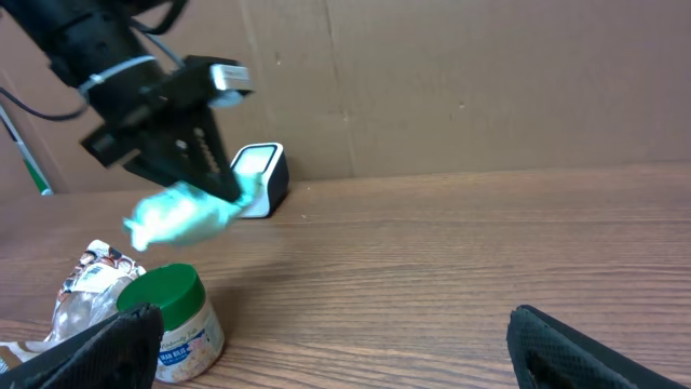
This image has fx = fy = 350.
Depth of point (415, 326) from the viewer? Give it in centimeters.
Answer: 32.4cm
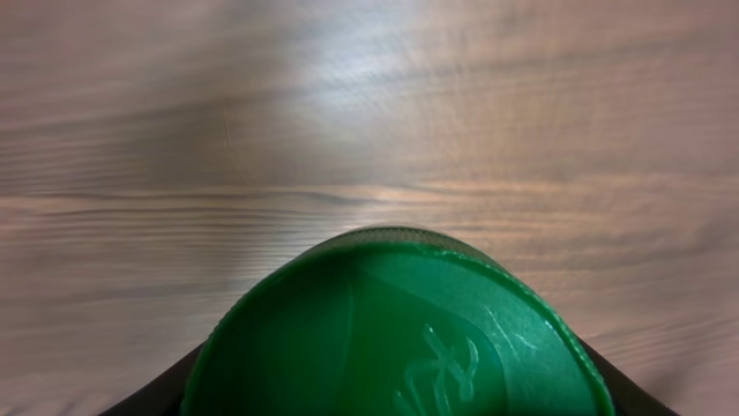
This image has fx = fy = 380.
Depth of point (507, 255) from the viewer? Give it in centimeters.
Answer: 32.4cm
